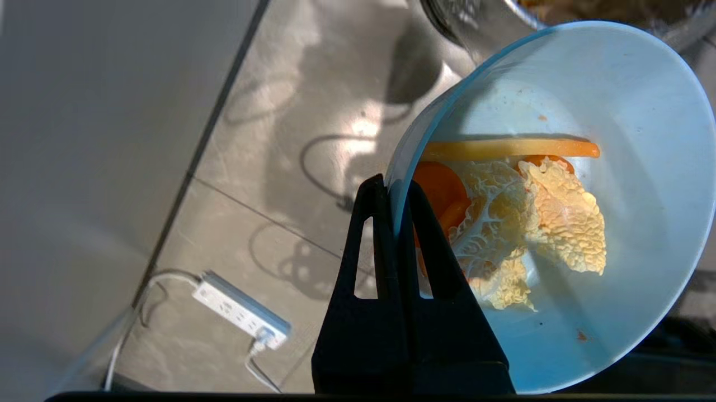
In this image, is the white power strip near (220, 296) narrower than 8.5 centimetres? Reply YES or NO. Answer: YES
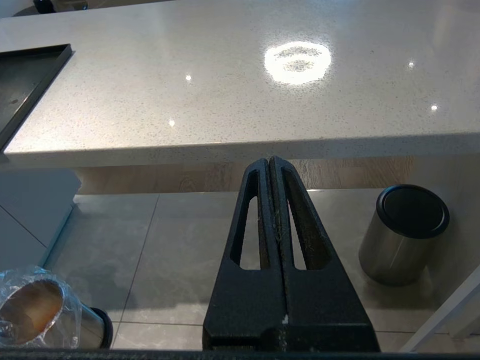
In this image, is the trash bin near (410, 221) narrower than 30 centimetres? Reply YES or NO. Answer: YES
